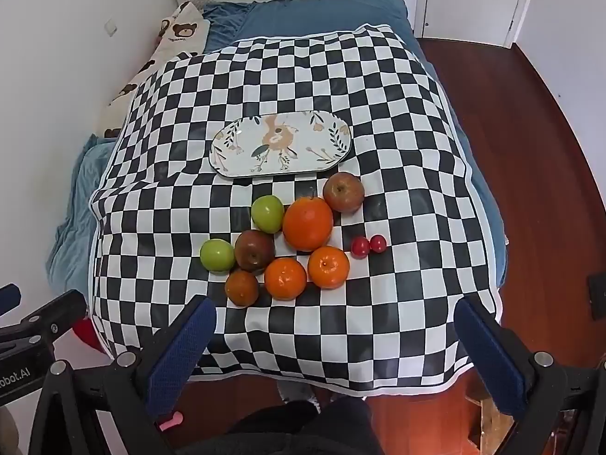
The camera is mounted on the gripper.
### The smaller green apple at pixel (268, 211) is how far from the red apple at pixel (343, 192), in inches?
4.7 inches

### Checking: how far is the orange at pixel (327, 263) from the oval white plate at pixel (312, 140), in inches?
10.2 inches

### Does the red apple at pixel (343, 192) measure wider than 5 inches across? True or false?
false

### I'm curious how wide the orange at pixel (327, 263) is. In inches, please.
2.3 inches

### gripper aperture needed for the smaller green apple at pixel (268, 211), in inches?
2.0 inches

